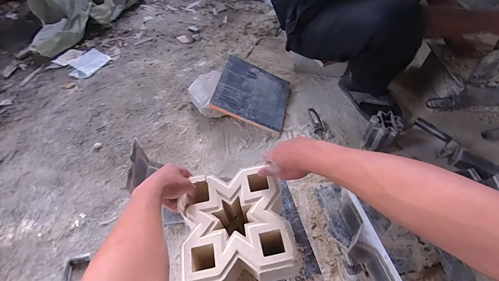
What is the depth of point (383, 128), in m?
0.740
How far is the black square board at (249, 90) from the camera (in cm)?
89.9
